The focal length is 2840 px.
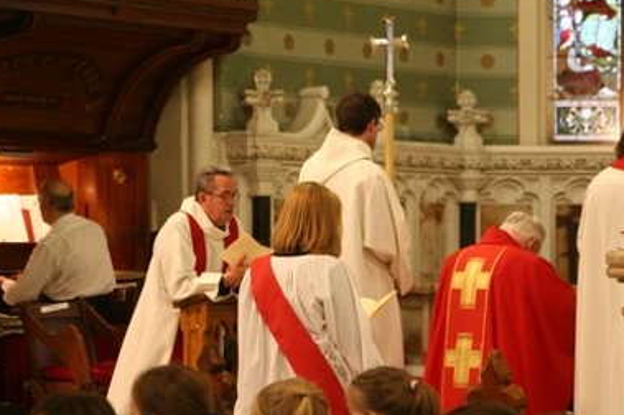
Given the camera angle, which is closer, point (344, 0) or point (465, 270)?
point (465, 270)

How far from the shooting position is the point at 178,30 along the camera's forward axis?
17.1 m

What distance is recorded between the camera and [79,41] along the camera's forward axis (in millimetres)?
17301

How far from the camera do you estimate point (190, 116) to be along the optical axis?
60.9ft

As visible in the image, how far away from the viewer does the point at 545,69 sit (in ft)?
71.5

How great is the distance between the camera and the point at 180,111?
1853 centimetres

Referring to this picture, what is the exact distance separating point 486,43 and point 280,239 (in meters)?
11.1

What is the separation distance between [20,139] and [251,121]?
1921 millimetres

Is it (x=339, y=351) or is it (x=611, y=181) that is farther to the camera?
(x=611, y=181)

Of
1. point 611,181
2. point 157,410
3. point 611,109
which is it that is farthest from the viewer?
point 611,109

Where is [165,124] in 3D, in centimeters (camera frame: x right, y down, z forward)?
(-97, -55, 1867)

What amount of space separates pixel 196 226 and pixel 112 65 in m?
4.04

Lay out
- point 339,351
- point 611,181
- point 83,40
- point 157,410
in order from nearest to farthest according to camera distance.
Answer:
point 157,410
point 339,351
point 611,181
point 83,40

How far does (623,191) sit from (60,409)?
606 cm

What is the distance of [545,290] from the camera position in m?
13.9

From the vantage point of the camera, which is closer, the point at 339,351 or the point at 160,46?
the point at 339,351

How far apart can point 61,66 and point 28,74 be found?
0.84 feet

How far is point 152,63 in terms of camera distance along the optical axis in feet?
58.8

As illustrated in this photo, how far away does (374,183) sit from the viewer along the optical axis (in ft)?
43.1

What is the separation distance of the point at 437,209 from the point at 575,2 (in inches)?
97.3

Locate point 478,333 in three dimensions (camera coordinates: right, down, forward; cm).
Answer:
(81, 61, 1386)

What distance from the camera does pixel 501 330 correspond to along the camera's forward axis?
1377 centimetres

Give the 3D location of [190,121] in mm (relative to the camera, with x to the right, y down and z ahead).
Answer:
(-797, -566, 18549)
